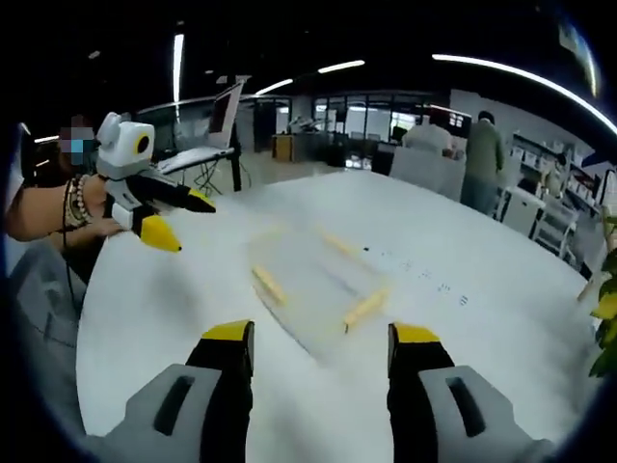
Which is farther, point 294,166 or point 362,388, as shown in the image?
point 294,166

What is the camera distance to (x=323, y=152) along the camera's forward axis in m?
5.065

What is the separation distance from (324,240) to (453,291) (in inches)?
10.65

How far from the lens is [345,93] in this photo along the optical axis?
447.4 centimetres

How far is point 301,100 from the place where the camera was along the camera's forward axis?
16.215 ft

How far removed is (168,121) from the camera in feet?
12.094

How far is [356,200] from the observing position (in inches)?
24.92

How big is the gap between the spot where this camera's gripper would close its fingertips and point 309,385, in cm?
11.1

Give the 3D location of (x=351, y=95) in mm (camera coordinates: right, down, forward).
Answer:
(936, -3670, 4448)

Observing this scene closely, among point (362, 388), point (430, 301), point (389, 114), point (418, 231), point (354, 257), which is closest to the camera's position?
point (362, 388)

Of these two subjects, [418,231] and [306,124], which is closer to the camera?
[418,231]

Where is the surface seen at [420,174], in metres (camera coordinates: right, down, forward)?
(0.652, -0.377, 1.114)

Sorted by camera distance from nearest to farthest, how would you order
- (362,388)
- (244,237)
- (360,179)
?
(362,388), (244,237), (360,179)

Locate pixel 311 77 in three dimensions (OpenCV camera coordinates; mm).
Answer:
(-116, -4429, 4517)

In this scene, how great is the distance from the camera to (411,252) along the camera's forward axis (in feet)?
1.275

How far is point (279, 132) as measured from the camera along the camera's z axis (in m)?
5.189

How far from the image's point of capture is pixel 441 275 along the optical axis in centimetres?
32.4

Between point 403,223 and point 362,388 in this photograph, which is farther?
point 403,223

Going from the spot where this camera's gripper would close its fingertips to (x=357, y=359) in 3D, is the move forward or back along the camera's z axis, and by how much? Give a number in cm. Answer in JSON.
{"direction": "forward", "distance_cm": 7.1}

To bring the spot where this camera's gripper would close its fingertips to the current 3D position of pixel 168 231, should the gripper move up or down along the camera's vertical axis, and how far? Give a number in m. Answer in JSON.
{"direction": "up", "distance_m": 0.059}

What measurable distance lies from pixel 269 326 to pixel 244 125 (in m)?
5.859

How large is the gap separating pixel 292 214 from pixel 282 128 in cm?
560.8

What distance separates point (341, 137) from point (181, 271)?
5.366m

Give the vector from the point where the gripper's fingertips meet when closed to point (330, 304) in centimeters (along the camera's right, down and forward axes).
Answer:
(0.8, 4.1, 14.4)

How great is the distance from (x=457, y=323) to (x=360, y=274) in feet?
0.596

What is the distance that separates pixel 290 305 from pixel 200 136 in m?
5.816

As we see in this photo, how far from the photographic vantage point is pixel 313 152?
5.110 m
